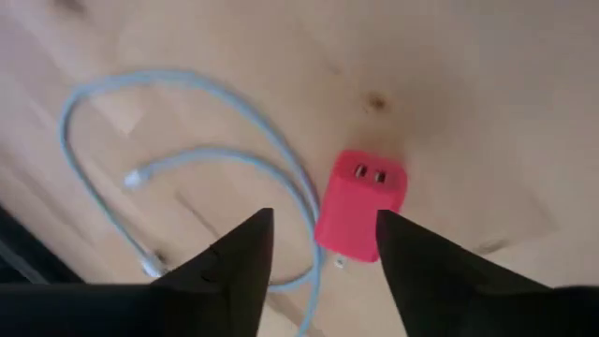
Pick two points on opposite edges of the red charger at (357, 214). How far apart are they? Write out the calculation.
True size ≈ 4.9 cm
Opposite edges: (344, 254), (377, 156)
Apparent size = √((377 - 344)² + (254 - 156)²) = 103 px
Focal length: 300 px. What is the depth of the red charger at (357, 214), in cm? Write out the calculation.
Depth = focal length × true size / apparent size = 300 × 4.9 / 103 = 14.3 cm
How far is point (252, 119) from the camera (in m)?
0.159
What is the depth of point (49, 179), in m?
0.237
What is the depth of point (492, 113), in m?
0.125
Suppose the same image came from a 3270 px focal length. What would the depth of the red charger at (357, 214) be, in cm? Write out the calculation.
Depth = focal length × true size / apparent size = 3270 × 4.9 / 103 = 155.6 cm
